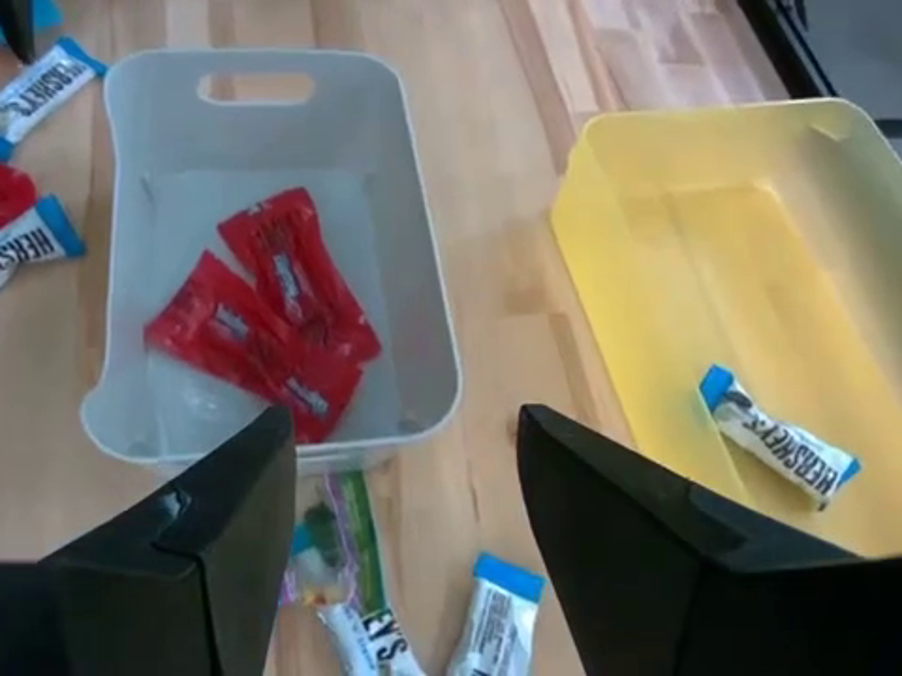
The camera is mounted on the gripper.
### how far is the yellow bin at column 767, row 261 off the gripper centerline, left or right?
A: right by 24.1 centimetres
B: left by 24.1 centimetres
A

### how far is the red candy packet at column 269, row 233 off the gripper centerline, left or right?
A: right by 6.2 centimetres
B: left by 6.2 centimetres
B

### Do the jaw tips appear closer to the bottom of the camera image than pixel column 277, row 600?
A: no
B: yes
A

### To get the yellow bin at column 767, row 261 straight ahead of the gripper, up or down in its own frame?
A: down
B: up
A

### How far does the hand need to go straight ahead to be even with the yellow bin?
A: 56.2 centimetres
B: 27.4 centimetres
B

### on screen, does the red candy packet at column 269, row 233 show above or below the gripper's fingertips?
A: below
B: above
B

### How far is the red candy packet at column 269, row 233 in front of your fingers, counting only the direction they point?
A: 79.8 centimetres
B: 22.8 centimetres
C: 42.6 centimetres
B

